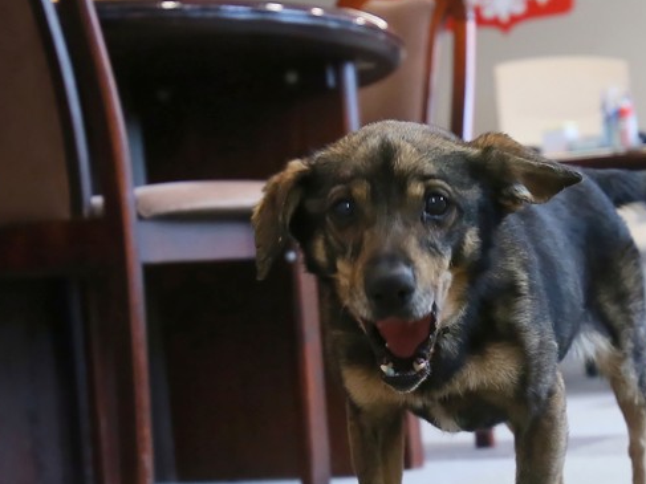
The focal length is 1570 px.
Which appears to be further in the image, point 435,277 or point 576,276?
point 576,276

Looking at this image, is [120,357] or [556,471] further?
[120,357]

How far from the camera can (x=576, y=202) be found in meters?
1.87

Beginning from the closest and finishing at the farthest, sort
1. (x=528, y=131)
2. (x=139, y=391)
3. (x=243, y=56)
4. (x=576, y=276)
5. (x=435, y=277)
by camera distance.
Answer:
1. (x=435, y=277)
2. (x=576, y=276)
3. (x=139, y=391)
4. (x=243, y=56)
5. (x=528, y=131)

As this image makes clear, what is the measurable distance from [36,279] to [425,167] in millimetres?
1684

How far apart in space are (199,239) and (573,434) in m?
1.53

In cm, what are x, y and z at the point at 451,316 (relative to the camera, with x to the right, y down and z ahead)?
(12, 7, 152)

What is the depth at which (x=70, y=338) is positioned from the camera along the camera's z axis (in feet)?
10.2

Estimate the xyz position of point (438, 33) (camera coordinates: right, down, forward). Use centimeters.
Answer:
(29, -52, 394)

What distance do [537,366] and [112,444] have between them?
1.65 m

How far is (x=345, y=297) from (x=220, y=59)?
5.13ft

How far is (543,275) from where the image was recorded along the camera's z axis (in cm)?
163

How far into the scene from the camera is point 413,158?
1.47 m

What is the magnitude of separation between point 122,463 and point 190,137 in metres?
0.97

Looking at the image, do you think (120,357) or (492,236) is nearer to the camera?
(492,236)

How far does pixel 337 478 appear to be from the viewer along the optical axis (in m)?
3.09

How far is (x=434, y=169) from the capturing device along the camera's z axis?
4.84ft

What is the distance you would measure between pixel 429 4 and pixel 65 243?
1655 mm

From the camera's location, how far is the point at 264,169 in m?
3.21

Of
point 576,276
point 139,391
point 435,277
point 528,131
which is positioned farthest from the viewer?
point 528,131

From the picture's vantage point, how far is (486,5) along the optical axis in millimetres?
7975

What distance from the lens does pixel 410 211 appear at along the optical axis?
1.45 m

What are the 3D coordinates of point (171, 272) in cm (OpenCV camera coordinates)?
(-31, 6, 326)
